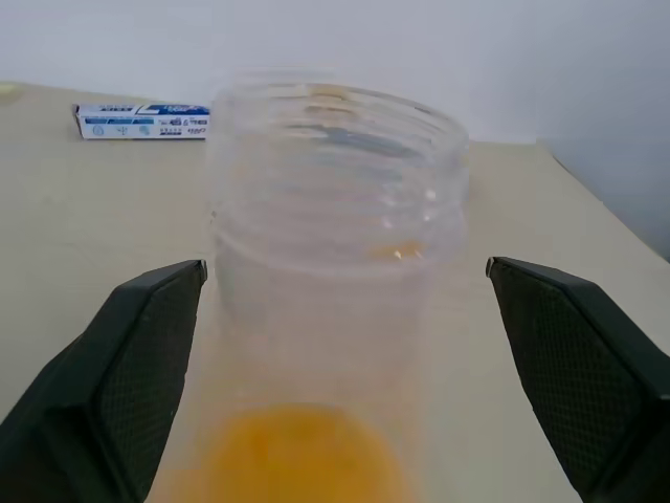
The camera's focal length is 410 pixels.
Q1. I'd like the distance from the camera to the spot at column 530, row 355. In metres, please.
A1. 0.084 m.

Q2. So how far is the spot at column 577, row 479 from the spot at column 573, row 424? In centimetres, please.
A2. 0.9 cm.

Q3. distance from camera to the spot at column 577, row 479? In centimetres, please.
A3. 6.9 cm.

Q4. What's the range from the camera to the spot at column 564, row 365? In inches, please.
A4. 2.8 in.

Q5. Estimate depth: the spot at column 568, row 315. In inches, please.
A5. 2.8 in.

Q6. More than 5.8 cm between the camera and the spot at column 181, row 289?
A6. Yep.

